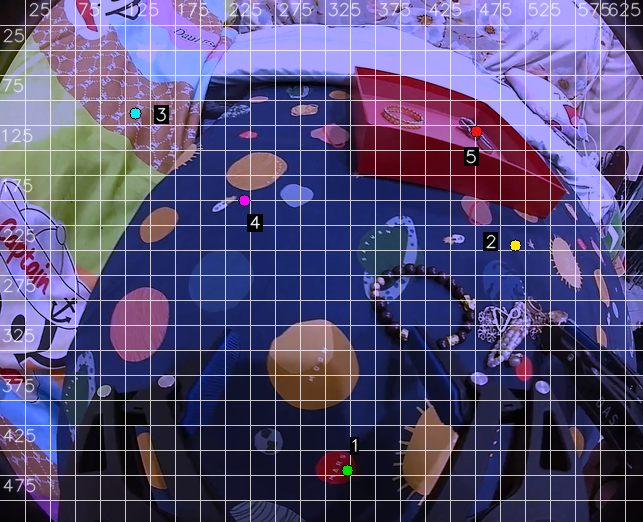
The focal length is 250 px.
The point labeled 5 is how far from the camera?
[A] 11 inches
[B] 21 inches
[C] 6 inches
[A]
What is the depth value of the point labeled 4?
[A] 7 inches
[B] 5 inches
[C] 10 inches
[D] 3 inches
[A]
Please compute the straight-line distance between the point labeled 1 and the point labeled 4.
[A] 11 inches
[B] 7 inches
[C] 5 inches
[B]
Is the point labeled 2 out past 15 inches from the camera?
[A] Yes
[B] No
[B]
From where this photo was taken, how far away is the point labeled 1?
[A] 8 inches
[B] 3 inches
[B]
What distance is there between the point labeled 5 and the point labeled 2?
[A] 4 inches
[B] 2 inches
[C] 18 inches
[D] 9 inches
[D]
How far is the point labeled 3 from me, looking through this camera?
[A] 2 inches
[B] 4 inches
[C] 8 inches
[C]
